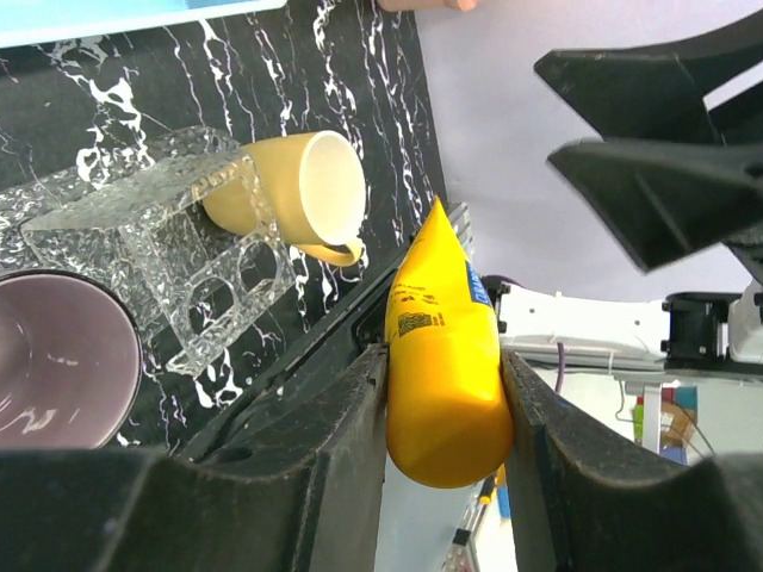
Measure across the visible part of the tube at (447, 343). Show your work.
True size ≈ 2.9 cm
Opposite edges: (389, 344), (498, 343)
Apparent size = √((498 - 389)² + (344 - 343)²) = 109 px
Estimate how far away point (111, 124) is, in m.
0.326
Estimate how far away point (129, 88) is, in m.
0.337
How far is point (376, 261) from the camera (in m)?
0.637
